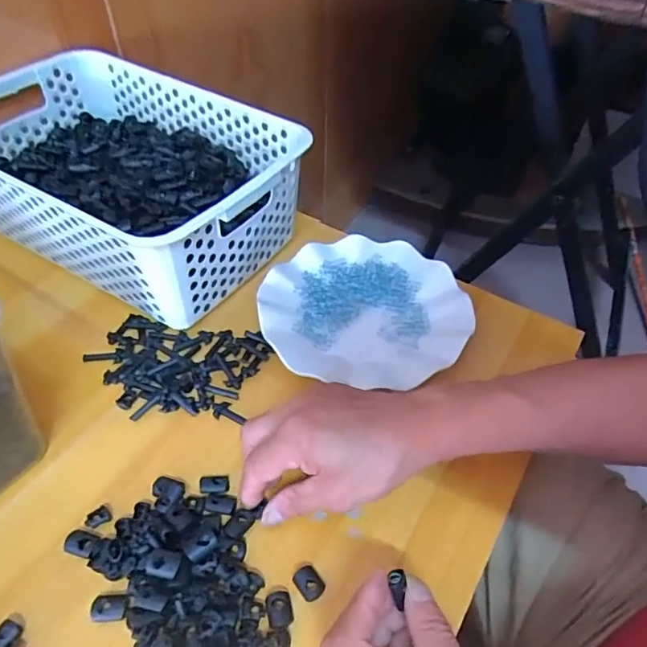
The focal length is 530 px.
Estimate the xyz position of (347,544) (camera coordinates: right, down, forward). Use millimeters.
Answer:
(17, 150, 347)

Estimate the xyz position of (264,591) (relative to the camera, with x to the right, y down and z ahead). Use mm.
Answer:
(-37, 169, 324)

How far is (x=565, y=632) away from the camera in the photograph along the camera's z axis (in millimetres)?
382

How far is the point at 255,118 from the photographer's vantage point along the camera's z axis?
0.515 metres

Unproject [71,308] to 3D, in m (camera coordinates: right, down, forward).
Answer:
(-0.227, -0.013, 0.495)

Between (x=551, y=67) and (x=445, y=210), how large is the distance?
1.545 feet

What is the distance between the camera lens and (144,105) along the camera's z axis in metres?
0.593

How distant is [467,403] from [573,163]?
1267 millimetres

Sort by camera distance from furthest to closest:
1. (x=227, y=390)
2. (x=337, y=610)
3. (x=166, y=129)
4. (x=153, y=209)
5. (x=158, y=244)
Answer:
(x=166, y=129) → (x=153, y=209) → (x=227, y=390) → (x=158, y=244) → (x=337, y=610)

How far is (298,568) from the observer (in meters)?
0.335

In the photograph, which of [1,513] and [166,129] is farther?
[166,129]

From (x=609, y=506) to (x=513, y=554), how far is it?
9.2 cm

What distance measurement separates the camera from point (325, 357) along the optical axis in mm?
448

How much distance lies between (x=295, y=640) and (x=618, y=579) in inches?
10.42

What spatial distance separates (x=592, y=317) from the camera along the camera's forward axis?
4.287ft

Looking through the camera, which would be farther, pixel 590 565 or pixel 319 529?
pixel 590 565

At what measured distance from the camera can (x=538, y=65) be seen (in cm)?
102.3

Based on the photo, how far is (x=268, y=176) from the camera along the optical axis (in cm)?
44.6

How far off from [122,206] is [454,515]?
1.269 feet

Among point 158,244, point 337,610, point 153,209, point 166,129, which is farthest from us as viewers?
point 166,129

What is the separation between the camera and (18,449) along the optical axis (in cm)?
36.4

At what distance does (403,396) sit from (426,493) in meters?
0.080

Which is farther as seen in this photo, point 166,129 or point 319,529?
point 166,129
